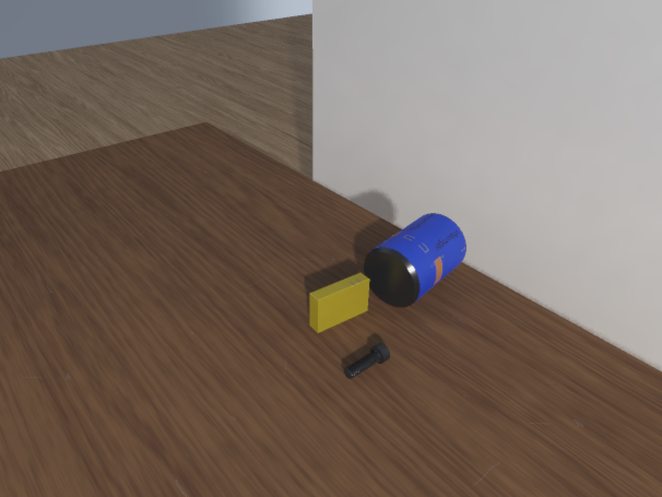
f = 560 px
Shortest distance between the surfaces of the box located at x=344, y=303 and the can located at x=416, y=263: 1.7 cm
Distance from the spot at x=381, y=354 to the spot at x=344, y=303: 7.6 cm
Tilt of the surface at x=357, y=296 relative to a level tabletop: 90 deg
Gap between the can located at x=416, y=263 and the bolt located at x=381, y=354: 7.1 cm
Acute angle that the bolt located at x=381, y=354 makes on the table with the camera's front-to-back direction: 48 deg
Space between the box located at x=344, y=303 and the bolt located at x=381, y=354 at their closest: 5.8 cm
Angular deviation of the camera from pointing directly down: 58 deg
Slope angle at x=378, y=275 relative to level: 90 deg
